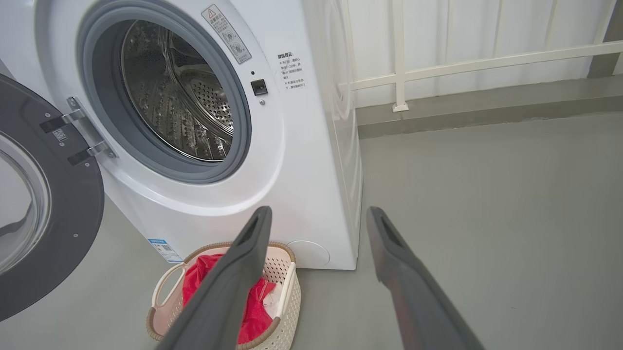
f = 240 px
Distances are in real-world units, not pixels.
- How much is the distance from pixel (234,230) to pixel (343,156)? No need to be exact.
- Around 33cm, point to point.
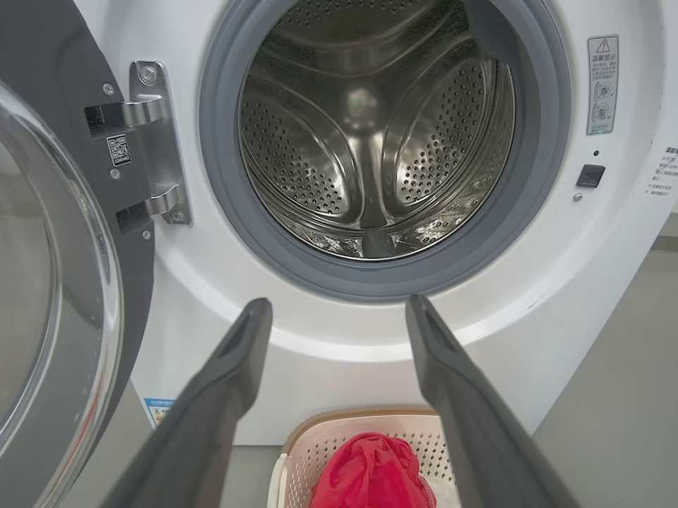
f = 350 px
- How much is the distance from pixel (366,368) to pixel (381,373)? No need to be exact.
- Around 2cm, point to point.
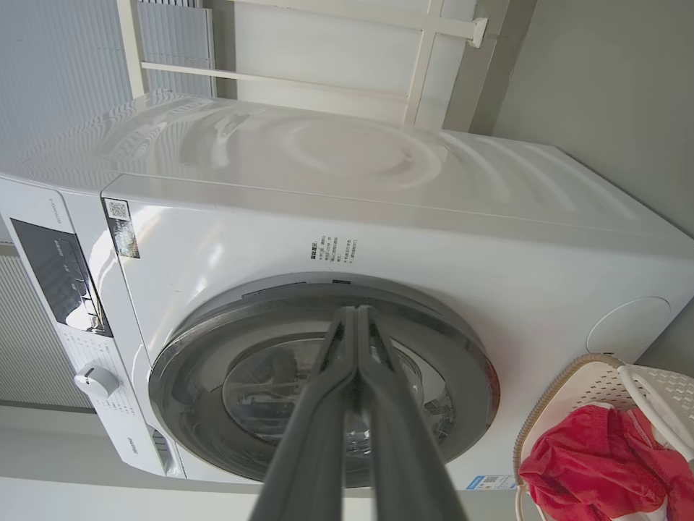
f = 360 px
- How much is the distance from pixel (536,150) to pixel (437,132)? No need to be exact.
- Around 21cm, point to point.
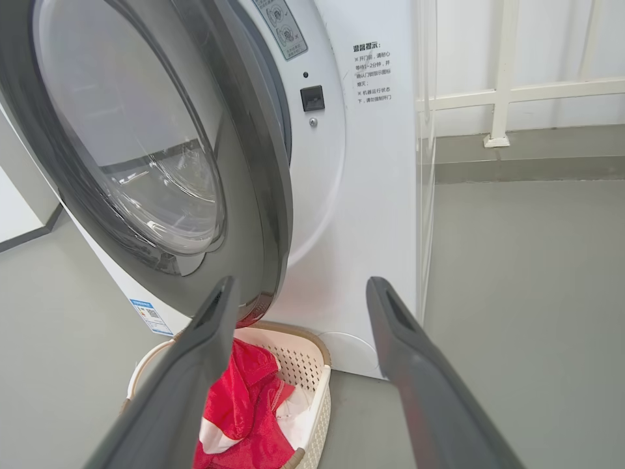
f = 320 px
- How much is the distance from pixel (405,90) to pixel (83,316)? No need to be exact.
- Around 107cm, point to point.
